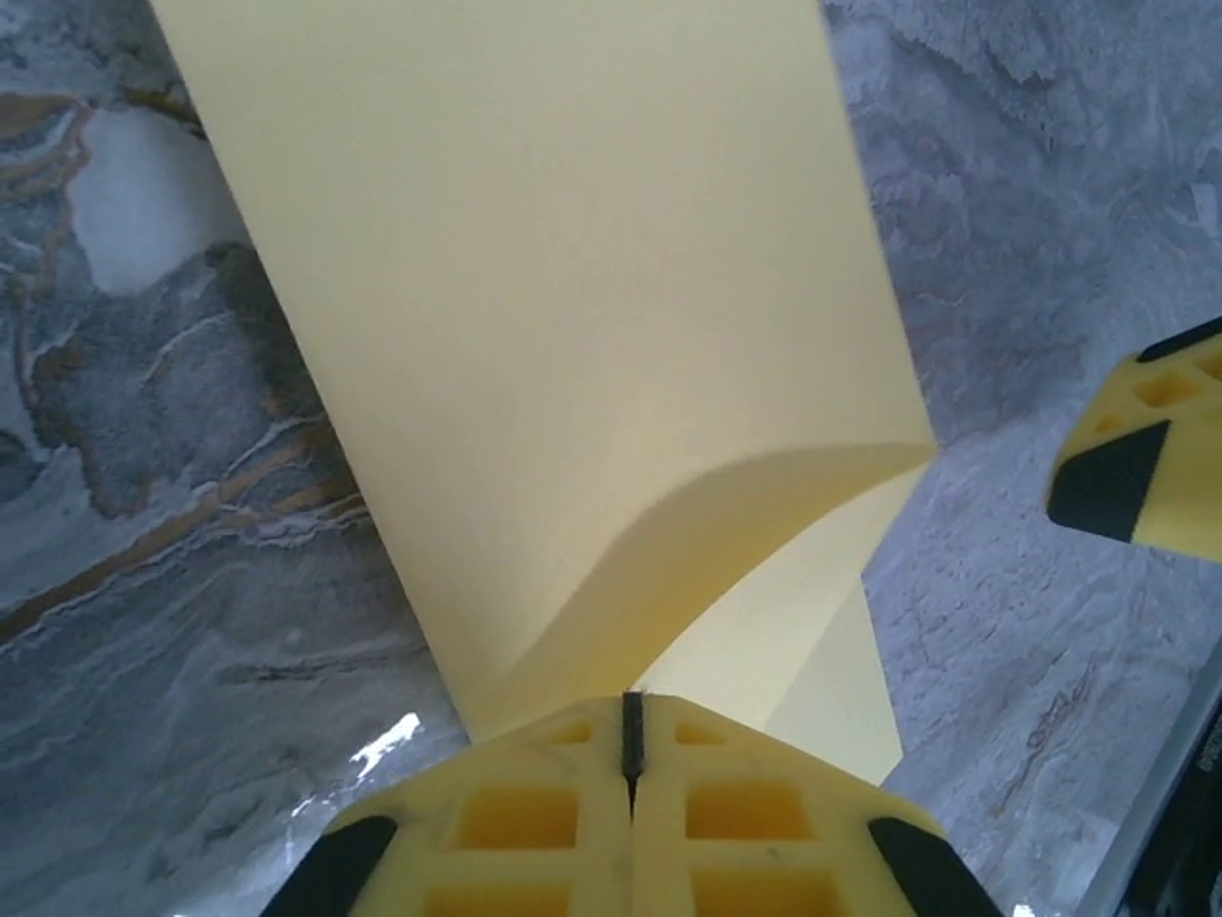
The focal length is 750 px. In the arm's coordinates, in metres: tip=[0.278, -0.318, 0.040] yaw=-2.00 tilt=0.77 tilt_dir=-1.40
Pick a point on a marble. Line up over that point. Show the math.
Marble: pixel (218, 673)
Going straight down, the gripper lands at: (534, 692)
Gap right in the picture ≈ -0.042 m
Gap up in the picture ≈ 0.010 m
Picture right, in the arm's axes = (cos(yaw), sin(yaw)) = (cos(-2.00), sin(-2.00)) = (-0.416, -0.909)
Picture up, in the arm's axes = (-sin(yaw), cos(yaw)) = (0.909, -0.416)
Move = gap right · picture right + gap up · picture up = -0.042 · (-0.416, -0.909) + 0.010 · (0.909, -0.416) = (0.027, 0.034) m
Target = tip + move = (0.278, -0.318) + (0.027, 0.034) = (0.305, -0.284) m
Length of the move = √(0.027² + 0.034²) = 0.043 m
Already lined up (within 0.02 m)? 0.043 ≥ 0.02, so no
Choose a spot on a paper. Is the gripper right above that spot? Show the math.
Paper: pixel (562, 234)
Going straight down, the gripper lands at: (534, 692)
Gap right in the picture ≈ 0.003 m
Gap up in the picture ≈ 0.067 m
Picture right, in the arm's axes = (cos(yaw), sin(yaw)) = (cos(-2.00), sin(-2.00)) = (-0.416, -0.909)
Picture up, in the arm's axes = (-sin(yaw), cos(yaw)) = (0.909, -0.416)
Move = gap right · picture right + gap up · picture up = 0.003 · (-0.416, -0.909) + 0.067 · (0.909, -0.416) = (0.060, -0.031) m
Target = tip + move = (0.278, -0.318) + (0.060, -0.031) = (0.338, -0.349) m
Length of the move = √(0.060² + (-0.031)²) = 0.068 m
Lined up (within 0.02 m)? 0.068 ≥ 0.02, so no
